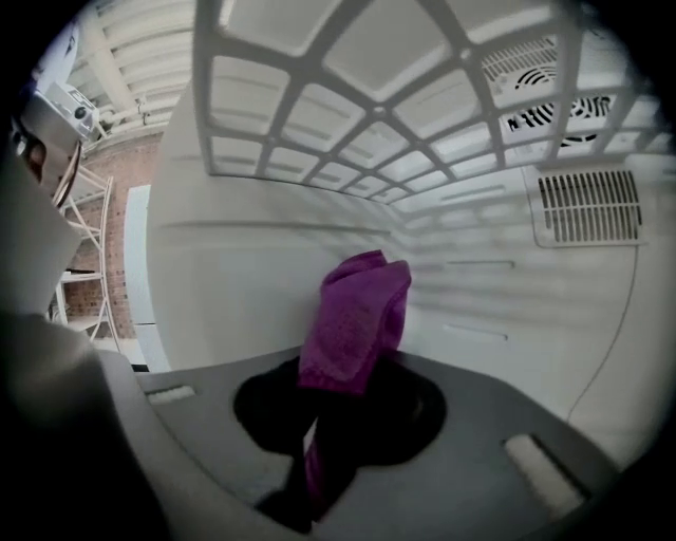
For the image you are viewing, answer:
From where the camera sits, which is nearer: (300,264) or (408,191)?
(300,264)

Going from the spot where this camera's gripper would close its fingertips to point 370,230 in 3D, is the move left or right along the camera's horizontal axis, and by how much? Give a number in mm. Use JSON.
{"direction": "right", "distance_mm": 32}

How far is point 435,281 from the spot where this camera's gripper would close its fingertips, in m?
0.111

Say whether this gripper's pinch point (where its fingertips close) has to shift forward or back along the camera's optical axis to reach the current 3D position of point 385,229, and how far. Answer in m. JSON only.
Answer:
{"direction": "forward", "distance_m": 0.039}

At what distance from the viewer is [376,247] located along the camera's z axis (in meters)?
0.140

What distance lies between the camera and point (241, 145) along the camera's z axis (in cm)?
7.2

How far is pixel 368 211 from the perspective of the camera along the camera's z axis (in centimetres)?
13.4

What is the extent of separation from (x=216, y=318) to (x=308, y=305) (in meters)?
0.055

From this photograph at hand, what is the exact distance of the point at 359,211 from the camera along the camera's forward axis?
0.128 m

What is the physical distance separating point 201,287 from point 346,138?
100mm

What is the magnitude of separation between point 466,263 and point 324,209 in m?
0.125

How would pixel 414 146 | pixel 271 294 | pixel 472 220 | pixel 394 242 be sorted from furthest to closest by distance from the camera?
pixel 394 242 > pixel 472 220 > pixel 271 294 > pixel 414 146

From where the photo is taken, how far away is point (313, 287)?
4.07 inches

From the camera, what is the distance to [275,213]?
88 mm

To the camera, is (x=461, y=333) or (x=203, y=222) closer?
(x=203, y=222)

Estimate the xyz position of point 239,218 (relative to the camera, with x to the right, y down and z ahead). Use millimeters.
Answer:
(-55, -27, 76)

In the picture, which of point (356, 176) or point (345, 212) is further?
point (345, 212)

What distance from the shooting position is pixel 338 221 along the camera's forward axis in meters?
0.116

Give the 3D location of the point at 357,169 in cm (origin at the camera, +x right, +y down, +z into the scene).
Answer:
(1.0, -6.0, 8.8)

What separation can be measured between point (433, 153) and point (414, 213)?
0.088 m

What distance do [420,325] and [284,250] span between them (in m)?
0.151

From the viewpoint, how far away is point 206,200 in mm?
65

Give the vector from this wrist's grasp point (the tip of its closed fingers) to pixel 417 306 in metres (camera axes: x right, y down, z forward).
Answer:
(0.087, -0.012, 0.051)

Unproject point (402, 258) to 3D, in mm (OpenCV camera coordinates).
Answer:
(64, -10, 161)

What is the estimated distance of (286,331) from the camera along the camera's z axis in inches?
3.61

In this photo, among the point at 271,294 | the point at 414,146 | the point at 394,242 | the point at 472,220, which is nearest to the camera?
the point at 414,146
